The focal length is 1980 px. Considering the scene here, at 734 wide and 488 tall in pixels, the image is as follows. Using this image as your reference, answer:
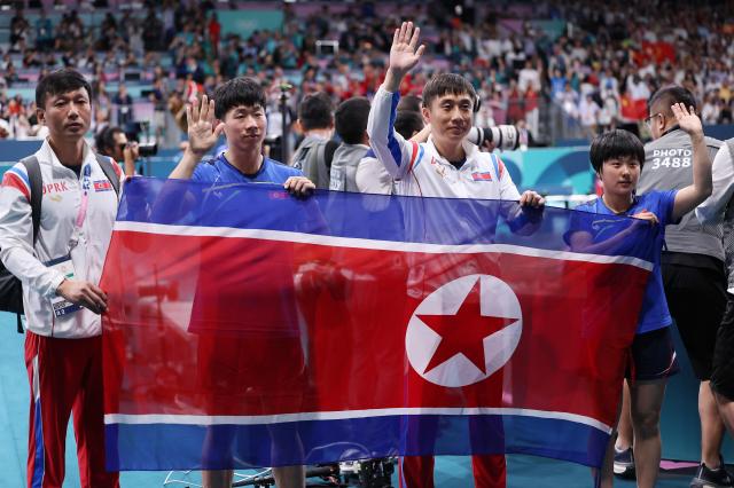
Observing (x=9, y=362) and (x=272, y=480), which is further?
(x=9, y=362)

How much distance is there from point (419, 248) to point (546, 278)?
0.57 m

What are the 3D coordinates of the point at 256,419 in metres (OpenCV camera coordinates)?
(-0.42, 0.67, 7.58)

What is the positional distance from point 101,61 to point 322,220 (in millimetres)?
37189

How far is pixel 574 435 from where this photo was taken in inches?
321

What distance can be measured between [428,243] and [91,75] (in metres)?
35.2

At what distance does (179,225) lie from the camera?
753 centimetres

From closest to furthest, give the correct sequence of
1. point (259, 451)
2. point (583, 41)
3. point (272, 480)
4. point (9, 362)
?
point (259, 451)
point (272, 480)
point (9, 362)
point (583, 41)

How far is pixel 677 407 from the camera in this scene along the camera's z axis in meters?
11.0

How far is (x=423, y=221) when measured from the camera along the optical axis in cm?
793

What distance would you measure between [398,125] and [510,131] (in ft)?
2.20

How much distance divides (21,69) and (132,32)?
5.18m

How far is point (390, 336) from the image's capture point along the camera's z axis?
7809 mm

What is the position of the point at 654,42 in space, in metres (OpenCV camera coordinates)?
(8.18, -5.73, 56.31)

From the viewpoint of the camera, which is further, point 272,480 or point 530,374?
point 272,480

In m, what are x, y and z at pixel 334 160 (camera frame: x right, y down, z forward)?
(-0.18, -0.47, 11.18)

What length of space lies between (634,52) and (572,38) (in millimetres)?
2127

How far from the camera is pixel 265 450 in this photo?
7.59 m

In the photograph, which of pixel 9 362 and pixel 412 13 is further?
pixel 412 13

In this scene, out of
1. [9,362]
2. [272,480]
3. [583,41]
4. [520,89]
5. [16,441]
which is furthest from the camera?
[583,41]

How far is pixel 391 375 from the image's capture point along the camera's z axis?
7820 mm

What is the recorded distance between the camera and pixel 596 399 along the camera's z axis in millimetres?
8172

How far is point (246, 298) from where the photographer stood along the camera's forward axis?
7555 mm
